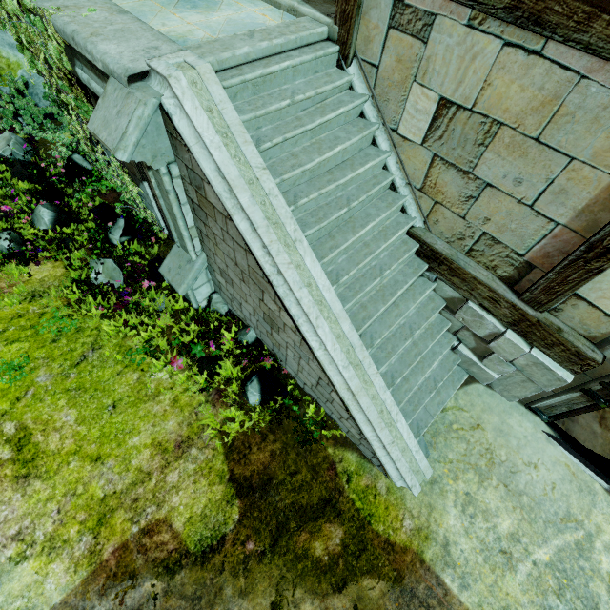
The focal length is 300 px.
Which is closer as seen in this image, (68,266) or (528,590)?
(528,590)

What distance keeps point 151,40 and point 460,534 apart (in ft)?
24.3

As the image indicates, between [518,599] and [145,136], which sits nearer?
[145,136]

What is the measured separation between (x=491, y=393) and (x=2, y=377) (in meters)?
7.83

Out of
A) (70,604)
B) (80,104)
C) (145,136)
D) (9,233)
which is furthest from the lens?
(9,233)

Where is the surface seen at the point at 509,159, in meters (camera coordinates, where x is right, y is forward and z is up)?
(2.32, 3.46, 1.65)

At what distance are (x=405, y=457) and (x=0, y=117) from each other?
12228 mm

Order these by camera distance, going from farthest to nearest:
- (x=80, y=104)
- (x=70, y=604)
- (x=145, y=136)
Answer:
(x=80, y=104) > (x=70, y=604) > (x=145, y=136)

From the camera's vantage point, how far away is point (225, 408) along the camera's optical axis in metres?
5.03

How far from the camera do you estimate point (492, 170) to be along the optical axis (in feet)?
12.0

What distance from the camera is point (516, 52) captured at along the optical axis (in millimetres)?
2928

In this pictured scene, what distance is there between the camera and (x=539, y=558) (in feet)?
14.1

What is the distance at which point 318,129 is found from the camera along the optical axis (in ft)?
13.1

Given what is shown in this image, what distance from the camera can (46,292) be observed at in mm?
5578

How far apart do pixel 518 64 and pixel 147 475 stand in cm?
668

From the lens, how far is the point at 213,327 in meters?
5.64

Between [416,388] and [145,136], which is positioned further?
[416,388]

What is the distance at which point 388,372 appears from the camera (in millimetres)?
4621

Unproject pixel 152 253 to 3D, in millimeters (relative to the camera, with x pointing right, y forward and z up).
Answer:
(-3306, 6633, 1130)

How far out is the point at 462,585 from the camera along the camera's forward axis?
13.4 ft

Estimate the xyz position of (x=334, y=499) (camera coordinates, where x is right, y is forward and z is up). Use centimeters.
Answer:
(43, 448, -286)

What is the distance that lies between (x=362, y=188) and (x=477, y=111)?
1.52 m

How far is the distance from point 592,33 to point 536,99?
549 millimetres
